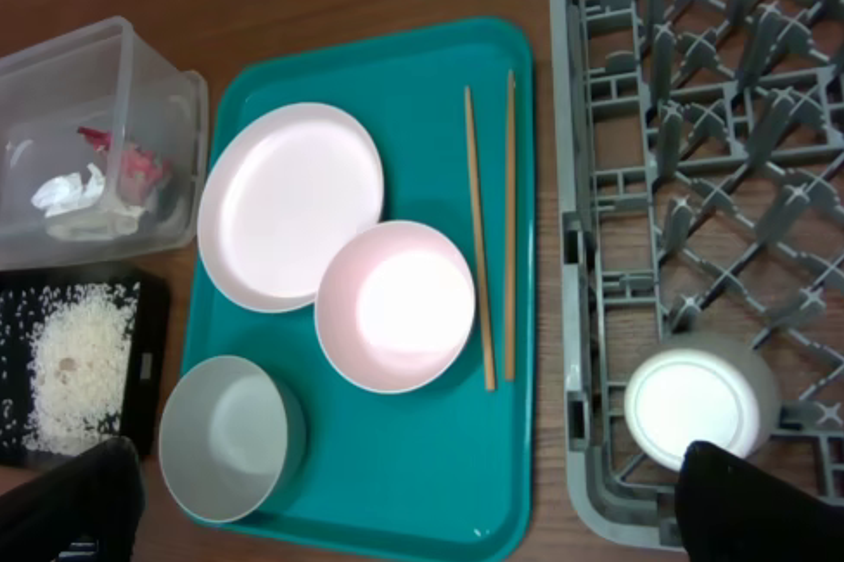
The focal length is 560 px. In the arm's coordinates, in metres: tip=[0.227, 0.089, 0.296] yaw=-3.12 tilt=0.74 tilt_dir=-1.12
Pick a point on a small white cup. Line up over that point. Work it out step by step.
Small white cup: pixel (701, 388)
Spot straight below the gripper: (572, 418)
Error right in the image: about 0.066 m
Error up in the image: about 0.018 m
Image right, in the arm's axes = (cos(yaw), sin(yaw)) = (cos(-3.12), sin(-3.12)) = (-1.000, -0.022)
Image up, in the arm's axes = (-sin(yaw), cos(yaw)) = (0.022, -1.000)
Move = error right * image right + error up * image up = 0.066 * (-1.000, -0.022) + 0.018 * (0.022, -1.000) = (-0.066, -0.019) m
Target = tip + move = (0.227, 0.089) + (-0.066, -0.019) = (0.161, 0.070) m
Length of the move = sqrt((-0.066)^2 + (-0.019)^2) = 0.069 m
Lined up before the move (within 0.02 m)? 0.069 >= 0.02, so no
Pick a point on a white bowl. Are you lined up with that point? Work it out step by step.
White bowl: pixel (232, 417)
Spot straight below the gripper: (572, 418)
Error right in the image: about -0.274 m
Error up in the image: about -0.006 m
Image right, in the arm's axes = (cos(yaw), sin(yaw)) = (cos(-3.12), sin(-3.12)) = (-1.000, -0.022)
Image up, in the arm's axes = (-sin(yaw), cos(yaw)) = (0.022, -1.000)
Move = error right * image right + error up * image up = -0.274 * (-1.000, -0.022) + (-0.006) * (0.022, -1.000) = (0.274, 0.012) m
Target = tip + move = (0.227, 0.089) + (0.274, 0.012) = (0.501, 0.101) m
Length of the move = sqrt(0.274^2 + 0.012^2) = 0.274 m
Lined up (within 0.02 m)? 0.274 >= 0.02, so no
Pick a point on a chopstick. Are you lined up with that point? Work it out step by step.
Chopstick: pixel (471, 135)
Spot straight below the gripper: (572, 418)
Error right in the image: about -0.064 m
Error up in the image: about 0.212 m
Image right, in the arm's axes = (cos(yaw), sin(yaw)) = (cos(-3.12), sin(-3.12)) = (-1.000, -0.022)
Image up, in the arm's axes = (-sin(yaw), cos(yaw)) = (0.022, -1.000)
Move = error right * image right + error up * image up = -0.064 * (-1.000, -0.022) + 0.212 * (0.022, -1.000) = (0.069, -0.211) m
Target = tip + move = (0.227, 0.089) + (0.069, -0.211) = (0.296, -0.122) m
Length of the move = sqrt(0.069^2 + (-0.211)^2) = 0.222 m
Lined up (within 0.02 m)? 0.222 >= 0.02, so no
